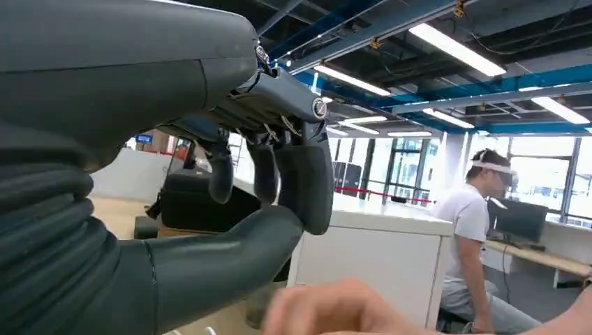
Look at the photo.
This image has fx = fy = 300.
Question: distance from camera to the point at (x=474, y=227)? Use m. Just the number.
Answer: 1.27

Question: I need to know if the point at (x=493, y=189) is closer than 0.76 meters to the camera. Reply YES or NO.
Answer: NO.

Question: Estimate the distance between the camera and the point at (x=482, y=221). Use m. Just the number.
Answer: 1.29

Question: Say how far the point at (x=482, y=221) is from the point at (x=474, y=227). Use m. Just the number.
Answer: 0.05

